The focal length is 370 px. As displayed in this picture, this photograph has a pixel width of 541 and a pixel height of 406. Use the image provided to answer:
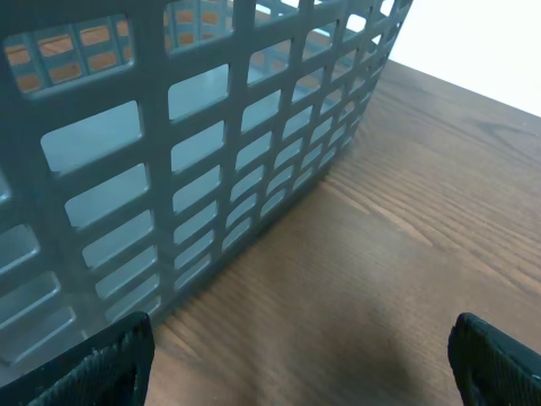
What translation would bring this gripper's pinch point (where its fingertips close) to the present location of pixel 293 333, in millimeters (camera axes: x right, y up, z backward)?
(9, -51, -143)

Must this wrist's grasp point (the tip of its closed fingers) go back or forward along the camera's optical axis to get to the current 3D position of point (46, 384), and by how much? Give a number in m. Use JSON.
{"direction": "back", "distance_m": 0.030}

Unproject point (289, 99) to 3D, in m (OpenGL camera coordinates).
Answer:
(0.009, 0.048, -0.172)

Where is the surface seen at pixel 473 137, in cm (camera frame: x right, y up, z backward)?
(25.1, 8.2, -43.2)

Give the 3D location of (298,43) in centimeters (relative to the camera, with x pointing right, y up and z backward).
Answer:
(1.1, 6.5, -14.9)

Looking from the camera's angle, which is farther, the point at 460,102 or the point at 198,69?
the point at 460,102

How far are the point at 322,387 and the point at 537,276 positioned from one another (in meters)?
0.21

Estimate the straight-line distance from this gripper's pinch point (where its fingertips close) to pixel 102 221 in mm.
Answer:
71

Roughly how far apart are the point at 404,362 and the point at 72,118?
22.9 cm

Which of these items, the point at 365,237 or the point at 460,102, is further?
the point at 460,102

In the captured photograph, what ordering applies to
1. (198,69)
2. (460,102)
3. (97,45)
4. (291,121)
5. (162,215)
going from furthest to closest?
(460,102) > (97,45) > (291,121) > (162,215) > (198,69)

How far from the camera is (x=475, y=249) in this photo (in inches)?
11.94

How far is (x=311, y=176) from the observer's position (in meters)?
0.29

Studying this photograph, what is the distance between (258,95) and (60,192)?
0.263 ft

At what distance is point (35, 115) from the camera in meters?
0.08

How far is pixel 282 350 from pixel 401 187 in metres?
0.20

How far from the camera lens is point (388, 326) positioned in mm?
247

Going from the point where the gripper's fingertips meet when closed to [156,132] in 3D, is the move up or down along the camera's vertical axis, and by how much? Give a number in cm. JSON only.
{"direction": "up", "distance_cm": 5.5}

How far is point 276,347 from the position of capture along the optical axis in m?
0.23

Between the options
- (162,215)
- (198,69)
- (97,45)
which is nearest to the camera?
(198,69)

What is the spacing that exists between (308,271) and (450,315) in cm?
10.9

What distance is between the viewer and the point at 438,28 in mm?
514

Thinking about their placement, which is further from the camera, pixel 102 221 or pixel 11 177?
pixel 102 221

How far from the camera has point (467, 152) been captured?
40.7cm

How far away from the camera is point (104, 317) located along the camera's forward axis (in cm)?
15.8

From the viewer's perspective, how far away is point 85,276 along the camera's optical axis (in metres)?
0.13

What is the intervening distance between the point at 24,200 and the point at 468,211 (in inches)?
13.74
